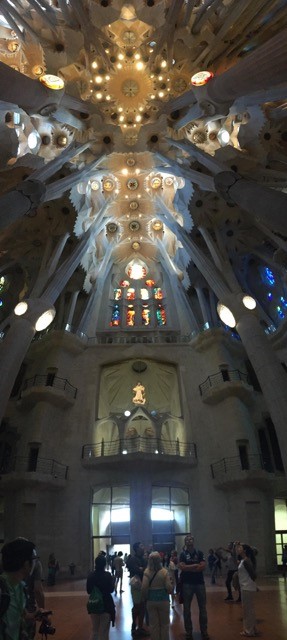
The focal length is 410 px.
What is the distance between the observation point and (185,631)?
6957mm

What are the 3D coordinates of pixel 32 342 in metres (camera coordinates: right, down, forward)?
(-7.00, 1.42, 25.95)

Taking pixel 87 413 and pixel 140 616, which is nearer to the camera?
pixel 140 616

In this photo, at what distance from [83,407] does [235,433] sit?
8724mm

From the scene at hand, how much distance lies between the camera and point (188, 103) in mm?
20453

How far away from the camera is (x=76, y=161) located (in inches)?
985

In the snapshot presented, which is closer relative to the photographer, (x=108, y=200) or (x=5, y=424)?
(x=5, y=424)

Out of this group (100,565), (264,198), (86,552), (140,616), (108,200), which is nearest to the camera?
(100,565)

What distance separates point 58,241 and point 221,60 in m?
13.5

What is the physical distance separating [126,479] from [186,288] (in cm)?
1401

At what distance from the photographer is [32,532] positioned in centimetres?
1898

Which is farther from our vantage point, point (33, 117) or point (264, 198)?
point (33, 117)

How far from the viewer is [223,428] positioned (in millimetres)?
22422

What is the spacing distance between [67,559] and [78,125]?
22670 millimetres

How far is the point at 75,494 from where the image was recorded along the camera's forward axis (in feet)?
68.7

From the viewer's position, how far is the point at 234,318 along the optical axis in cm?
1998

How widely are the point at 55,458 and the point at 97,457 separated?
2291 millimetres

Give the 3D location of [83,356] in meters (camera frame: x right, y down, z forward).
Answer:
(-3.82, 2.33, 26.22)

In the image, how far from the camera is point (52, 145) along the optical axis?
23.9 metres

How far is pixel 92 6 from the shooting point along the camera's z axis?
21.2 m

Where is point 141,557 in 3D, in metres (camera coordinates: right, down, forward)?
(-0.04, 4.49, 7.78)

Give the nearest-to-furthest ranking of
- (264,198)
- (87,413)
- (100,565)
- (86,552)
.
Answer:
1. (100,565)
2. (264,198)
3. (86,552)
4. (87,413)

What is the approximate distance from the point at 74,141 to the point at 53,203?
12.4 feet
